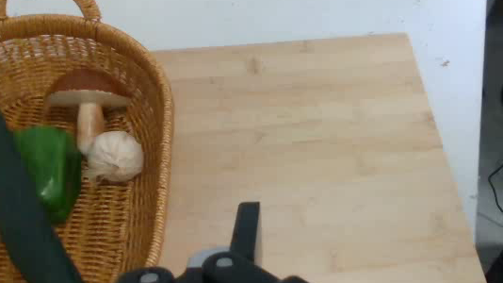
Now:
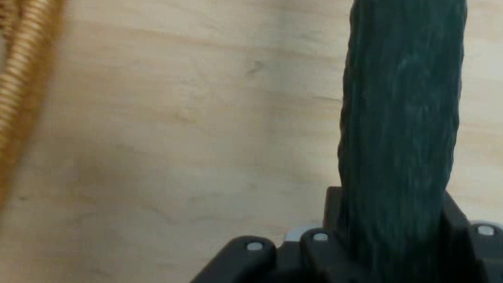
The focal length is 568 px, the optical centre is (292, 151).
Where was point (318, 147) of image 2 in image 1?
[303, 165]
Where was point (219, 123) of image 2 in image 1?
[250, 165]
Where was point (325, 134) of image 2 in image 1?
[304, 158]
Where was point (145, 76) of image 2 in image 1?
[206, 152]
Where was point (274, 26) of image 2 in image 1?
[264, 115]
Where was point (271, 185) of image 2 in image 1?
[284, 187]
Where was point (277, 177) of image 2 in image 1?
[286, 183]
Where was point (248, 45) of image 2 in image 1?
[253, 127]
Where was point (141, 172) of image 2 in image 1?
[217, 196]
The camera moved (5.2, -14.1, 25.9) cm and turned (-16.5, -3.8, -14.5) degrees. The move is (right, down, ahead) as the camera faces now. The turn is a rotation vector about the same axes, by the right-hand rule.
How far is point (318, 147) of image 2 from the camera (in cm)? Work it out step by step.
Same point in image 1: (303, 165)
Lens distortion: small
Corrected for the turn = (303, 165) rotated by (16.5, 3.8, 14.5) degrees = (359, 7)
Disparity in y = 7 - 147 = -140 px
Pixels from centre = 7 - 151 = -144 px
Depth = (focal length × move down - pixels from centre × move ahead) / disparity = (568 × (-14.1) - (-144) × 25.9) / (-140) = (-8008.8 - (-3729.6)) / (-140) = -4279.2 / (-140) = 30.6 cm
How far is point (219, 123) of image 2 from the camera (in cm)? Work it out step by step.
Same point in image 1: (250, 165)
Lens distortion: small
Corrected for the turn = (250, 165) rotated by (16.5, 3.8, 14.5) degrees = (306, -7)
Disparity in y = -7 - 123 = -130 px
Pixels from centre = -7 - 151 = -158 px
Depth = (focal length × move down - pixels from centre × move ahead) / disparity = (568 × (-14.1) - (-158) × 25.9) / (-130) = (-8008.8 - (-4092.2)) / (-130) = -3916.6 / (-130) = 30.1 cm
